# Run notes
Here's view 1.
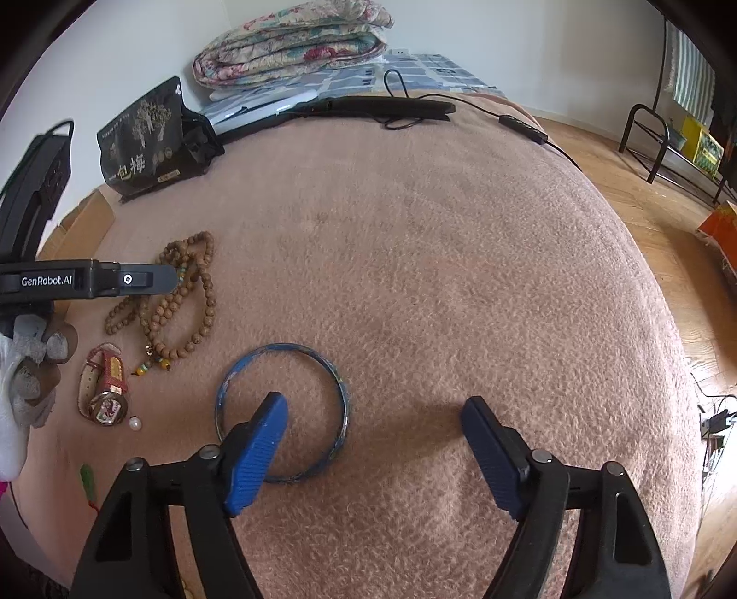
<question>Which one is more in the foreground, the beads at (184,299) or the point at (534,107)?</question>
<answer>beads at (184,299)</answer>
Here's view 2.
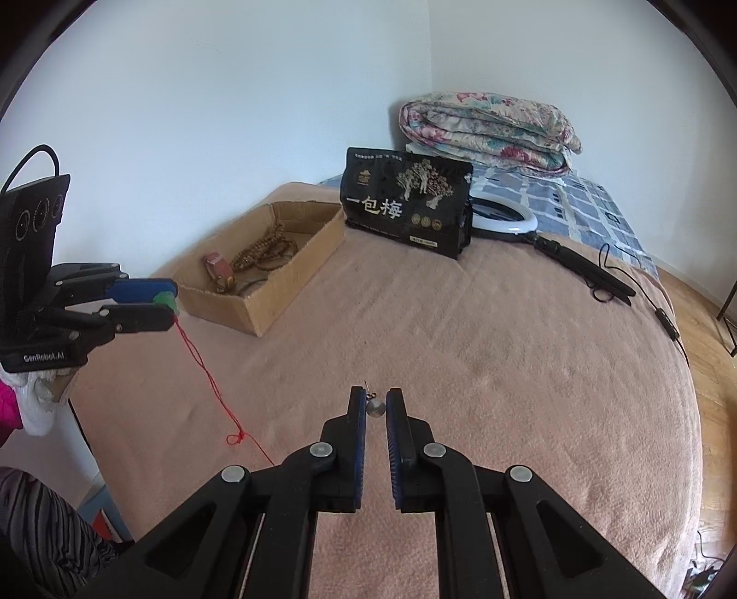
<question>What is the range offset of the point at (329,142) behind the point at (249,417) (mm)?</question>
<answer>532</answer>
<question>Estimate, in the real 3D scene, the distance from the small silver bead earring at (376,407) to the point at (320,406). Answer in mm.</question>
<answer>147</answer>
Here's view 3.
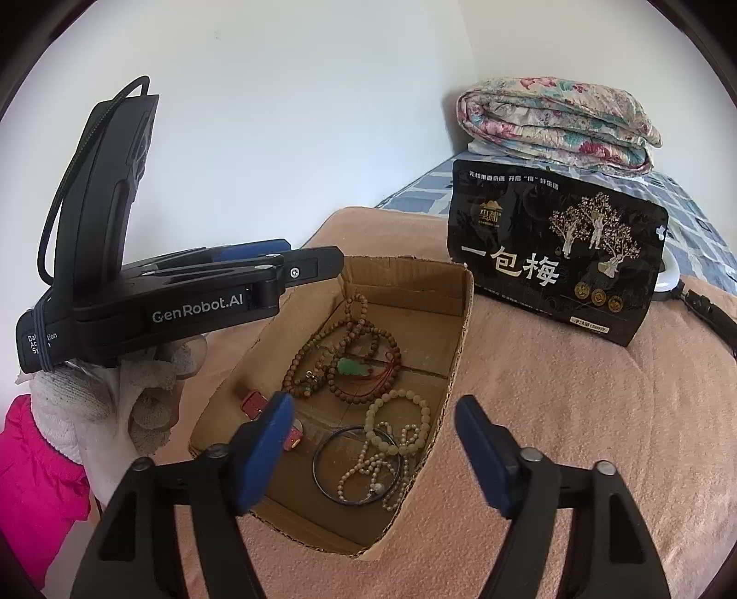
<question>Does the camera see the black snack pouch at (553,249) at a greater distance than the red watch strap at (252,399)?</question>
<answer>yes</answer>
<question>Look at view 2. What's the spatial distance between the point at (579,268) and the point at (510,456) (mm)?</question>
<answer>359</answer>
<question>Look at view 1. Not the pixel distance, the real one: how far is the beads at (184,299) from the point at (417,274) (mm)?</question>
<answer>158</answer>
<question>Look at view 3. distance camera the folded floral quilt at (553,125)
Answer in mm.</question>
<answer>612</answer>
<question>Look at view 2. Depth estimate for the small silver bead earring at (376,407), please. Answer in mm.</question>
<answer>121</answer>
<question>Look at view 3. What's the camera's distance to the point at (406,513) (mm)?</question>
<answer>171</answer>
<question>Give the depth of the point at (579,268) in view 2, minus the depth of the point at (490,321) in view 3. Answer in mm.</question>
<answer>97</answer>
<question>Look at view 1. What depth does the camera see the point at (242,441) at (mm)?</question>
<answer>78</answer>
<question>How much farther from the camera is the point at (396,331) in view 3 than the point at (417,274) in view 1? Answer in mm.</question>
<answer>143</answer>
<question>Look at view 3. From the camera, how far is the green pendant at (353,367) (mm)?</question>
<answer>271</answer>
